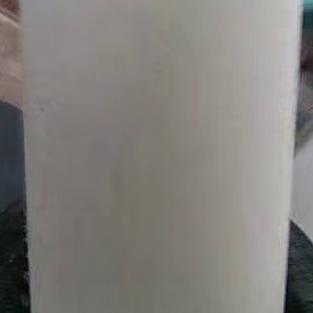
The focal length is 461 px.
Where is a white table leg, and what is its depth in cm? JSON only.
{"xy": [159, 147], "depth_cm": 5.2}
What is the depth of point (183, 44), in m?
0.05
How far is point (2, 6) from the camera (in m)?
0.93
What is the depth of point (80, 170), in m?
0.05
